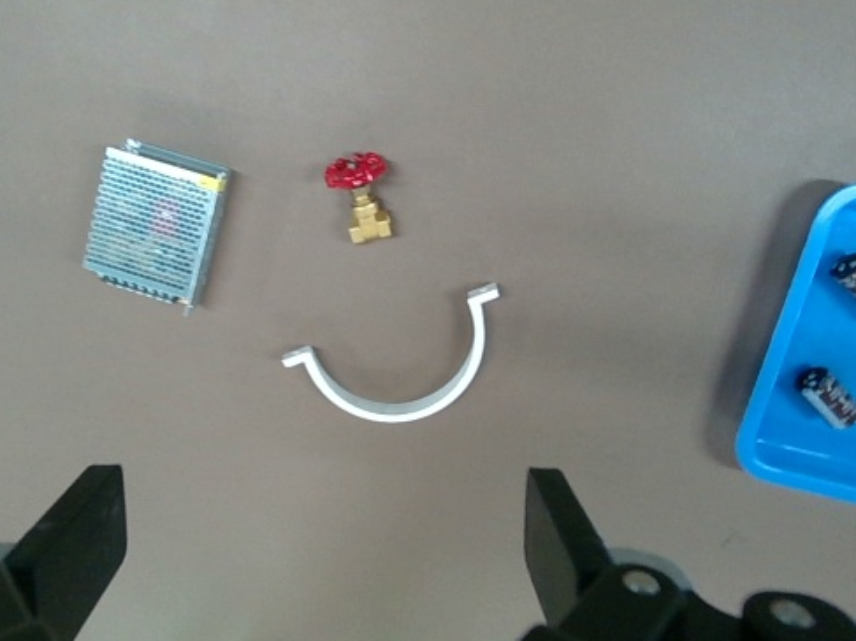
<question>Looking at the wrist camera feed, what's the up/down separation between the red-handled brass valve at (x=352, y=174) and the gripper's pointing line?
Options: down: 8.7 centimetres | up: 8.7 centimetres</question>
<answer>up: 8.7 centimetres</answer>
<question>How far must the end effector move forward until its tips are level with the red-handled brass valve at (x=352, y=174)?
Options: 22.6 centimetres | 12.8 centimetres | 39.9 centimetres</question>
<answer>39.9 centimetres</answer>
